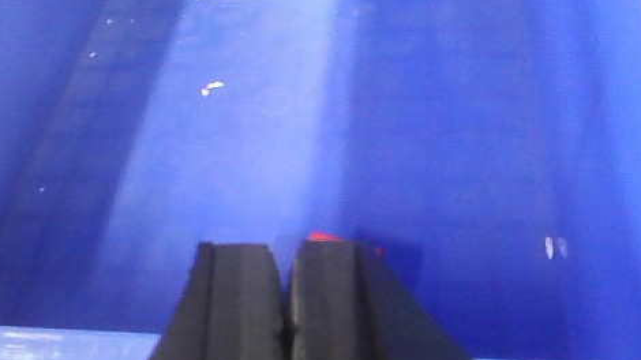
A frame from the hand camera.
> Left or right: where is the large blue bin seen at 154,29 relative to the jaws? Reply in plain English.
left
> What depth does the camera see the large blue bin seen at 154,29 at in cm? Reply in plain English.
Estimated at 50.7 cm.
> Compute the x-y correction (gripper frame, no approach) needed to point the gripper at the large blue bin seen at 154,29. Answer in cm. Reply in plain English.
Shift 9.2 cm left and 5.7 cm down.
